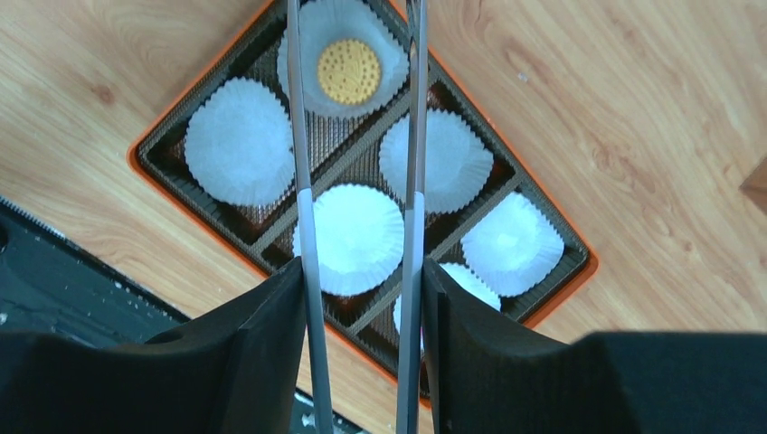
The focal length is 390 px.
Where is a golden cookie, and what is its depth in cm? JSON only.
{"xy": [347, 65], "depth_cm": 29.3}
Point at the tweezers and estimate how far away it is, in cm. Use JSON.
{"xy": [408, 368], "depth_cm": 12.2}
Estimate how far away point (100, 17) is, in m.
0.276
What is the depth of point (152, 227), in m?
0.321
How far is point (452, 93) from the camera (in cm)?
29.1
